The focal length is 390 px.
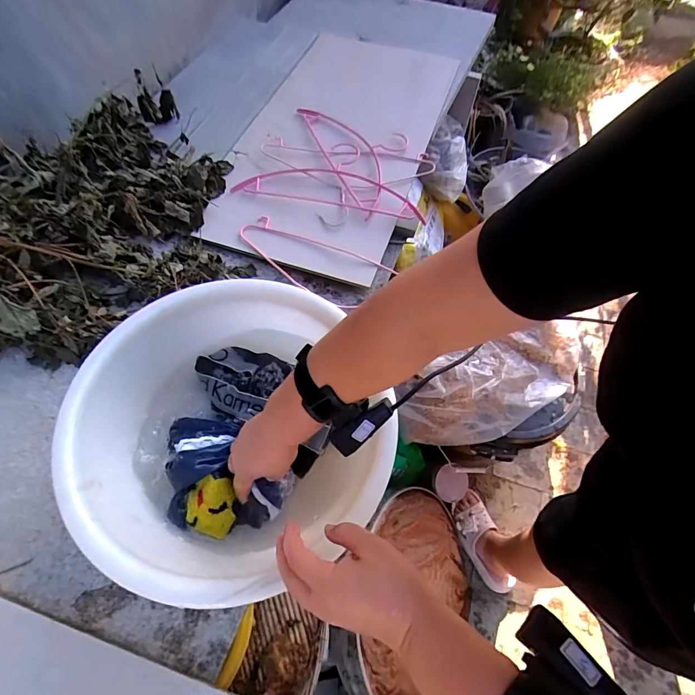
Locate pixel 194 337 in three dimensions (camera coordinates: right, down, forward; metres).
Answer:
(-0.216, -0.014, 0.548)

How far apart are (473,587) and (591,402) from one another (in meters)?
0.677

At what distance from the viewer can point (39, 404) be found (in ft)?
1.850

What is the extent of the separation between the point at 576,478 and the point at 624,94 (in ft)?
6.688

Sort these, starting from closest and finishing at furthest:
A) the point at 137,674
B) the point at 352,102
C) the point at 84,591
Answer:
the point at 137,674 → the point at 84,591 → the point at 352,102

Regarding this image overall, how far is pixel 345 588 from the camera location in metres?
0.290

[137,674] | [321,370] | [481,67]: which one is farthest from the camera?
[481,67]

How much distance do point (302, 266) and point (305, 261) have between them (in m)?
0.014

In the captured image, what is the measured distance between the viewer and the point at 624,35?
192.6 cm

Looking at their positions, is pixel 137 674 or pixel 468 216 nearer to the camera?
pixel 137 674

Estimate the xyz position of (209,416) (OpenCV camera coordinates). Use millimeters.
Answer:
(-190, 94, 531)

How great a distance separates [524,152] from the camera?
1.357 meters

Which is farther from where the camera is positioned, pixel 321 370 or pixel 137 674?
pixel 137 674

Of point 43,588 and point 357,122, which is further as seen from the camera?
point 357,122

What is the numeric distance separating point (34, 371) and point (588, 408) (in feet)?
4.637

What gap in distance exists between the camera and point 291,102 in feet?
3.447

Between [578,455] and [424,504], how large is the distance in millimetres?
588

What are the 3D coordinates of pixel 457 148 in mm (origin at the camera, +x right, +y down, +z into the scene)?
(310, -564, 1099)

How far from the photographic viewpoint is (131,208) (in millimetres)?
567

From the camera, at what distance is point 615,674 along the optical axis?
963 mm

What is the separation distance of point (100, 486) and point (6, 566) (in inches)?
7.33

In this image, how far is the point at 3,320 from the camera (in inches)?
20.82

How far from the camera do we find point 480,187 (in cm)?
126.7
